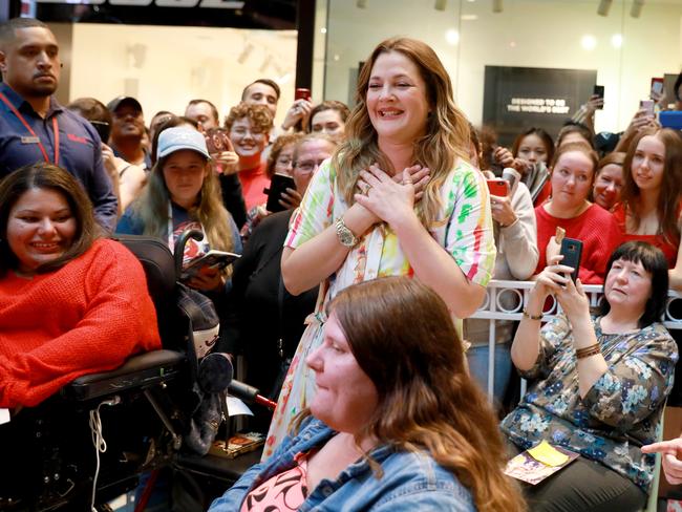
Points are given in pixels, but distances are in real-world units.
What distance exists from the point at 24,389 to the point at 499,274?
1848mm

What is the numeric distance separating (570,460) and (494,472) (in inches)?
61.7

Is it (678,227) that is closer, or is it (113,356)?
(113,356)

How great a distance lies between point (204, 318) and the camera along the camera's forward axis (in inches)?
126

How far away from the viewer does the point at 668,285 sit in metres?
3.36

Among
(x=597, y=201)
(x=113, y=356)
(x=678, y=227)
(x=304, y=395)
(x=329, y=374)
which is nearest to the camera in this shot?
(x=329, y=374)

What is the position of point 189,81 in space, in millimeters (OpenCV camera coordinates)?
(-1349, -1555, 8227)

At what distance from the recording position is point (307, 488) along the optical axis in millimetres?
1728

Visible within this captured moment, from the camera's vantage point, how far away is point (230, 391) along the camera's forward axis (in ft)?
10.2

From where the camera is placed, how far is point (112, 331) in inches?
113

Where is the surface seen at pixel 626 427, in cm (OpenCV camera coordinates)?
(93, 56, 299)

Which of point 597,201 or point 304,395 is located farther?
point 597,201

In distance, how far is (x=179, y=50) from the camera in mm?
8156

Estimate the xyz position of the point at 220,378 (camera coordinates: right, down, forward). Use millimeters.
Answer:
(-399, 405, 3066)

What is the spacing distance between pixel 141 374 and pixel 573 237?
1.96 metres

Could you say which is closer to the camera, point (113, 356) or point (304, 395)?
point (304, 395)

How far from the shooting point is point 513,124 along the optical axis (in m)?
7.40

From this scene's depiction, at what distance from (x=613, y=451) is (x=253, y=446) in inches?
50.8

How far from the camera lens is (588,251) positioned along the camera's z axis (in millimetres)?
3834

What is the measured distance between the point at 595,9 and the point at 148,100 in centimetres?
391

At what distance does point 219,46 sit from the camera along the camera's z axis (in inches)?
318

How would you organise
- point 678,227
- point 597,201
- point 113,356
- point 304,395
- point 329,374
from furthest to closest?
point 597,201 > point 678,227 > point 113,356 > point 304,395 > point 329,374

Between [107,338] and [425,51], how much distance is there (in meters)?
1.32
